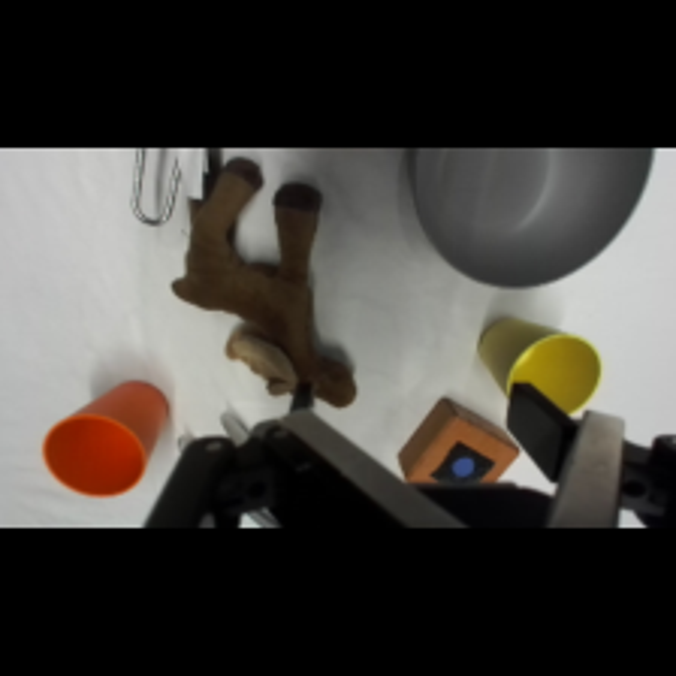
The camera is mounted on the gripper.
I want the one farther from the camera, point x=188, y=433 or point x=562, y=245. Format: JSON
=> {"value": "point x=188, y=433"}
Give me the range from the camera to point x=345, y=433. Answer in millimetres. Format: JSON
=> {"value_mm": 402}
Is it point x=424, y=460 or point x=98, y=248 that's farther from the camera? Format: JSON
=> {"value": "point x=424, y=460"}
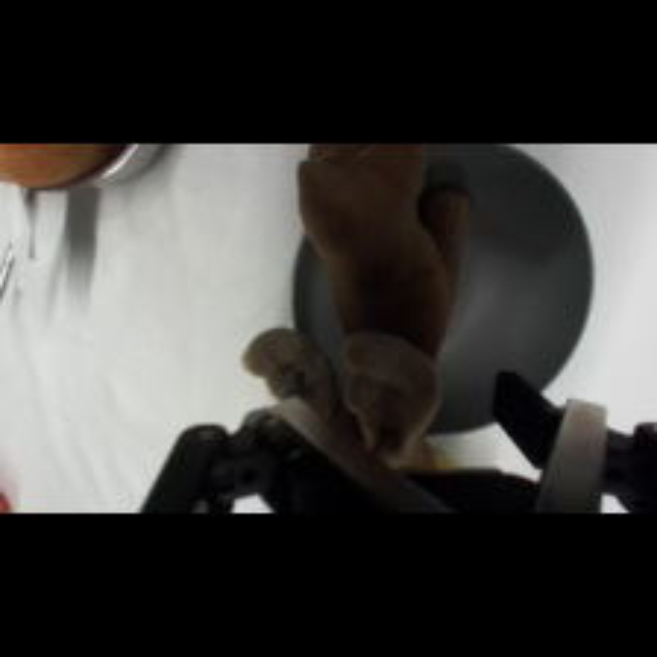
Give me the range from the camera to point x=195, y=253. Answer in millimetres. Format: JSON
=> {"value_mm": 258}
